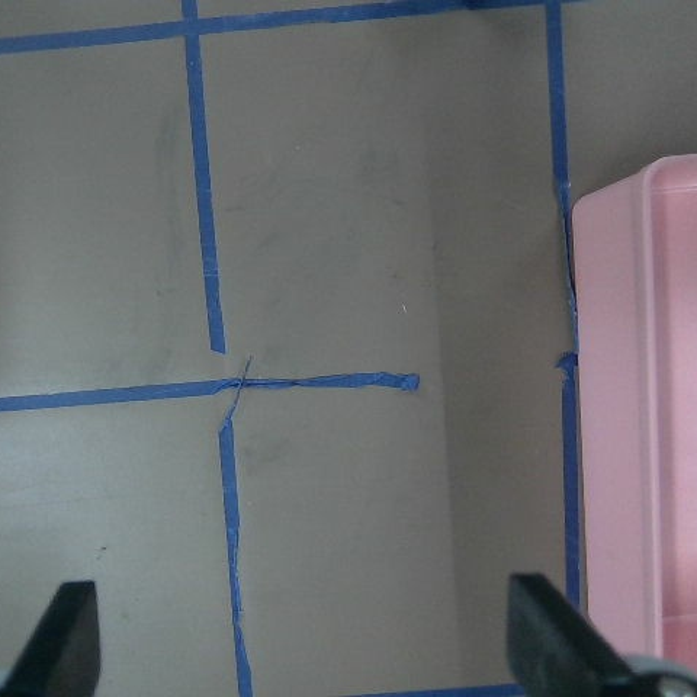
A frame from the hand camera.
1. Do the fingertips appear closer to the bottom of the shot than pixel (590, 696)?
no
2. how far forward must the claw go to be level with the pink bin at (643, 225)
20.4cm
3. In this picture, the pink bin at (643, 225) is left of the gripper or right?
right
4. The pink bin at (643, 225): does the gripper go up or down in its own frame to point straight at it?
up
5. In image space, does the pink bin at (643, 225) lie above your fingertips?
yes
